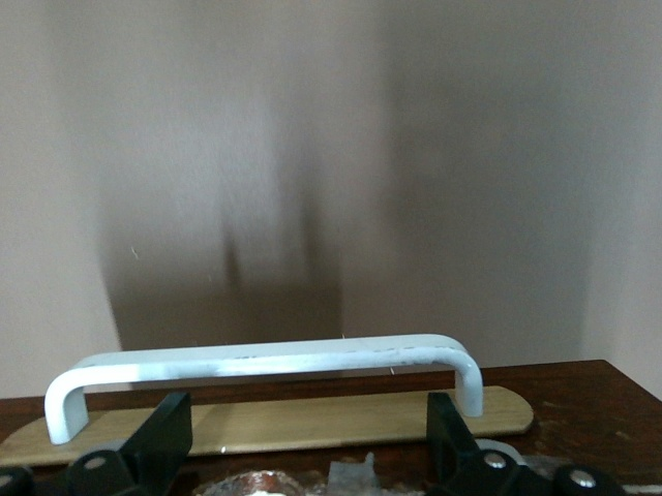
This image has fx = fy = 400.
**Tell me the distance from the viewpoint to the surface at (512, 156).**
27.6 cm.

**distance the surface at (145, 136) and the surface at (331, 304)**
17.4 cm.

**What's the distance to the surface at (395, 36) from the camera position?**
25.4 cm.

**Distance from the surface at (269, 87) to the surface at (214, 29)?**
4.8 cm.

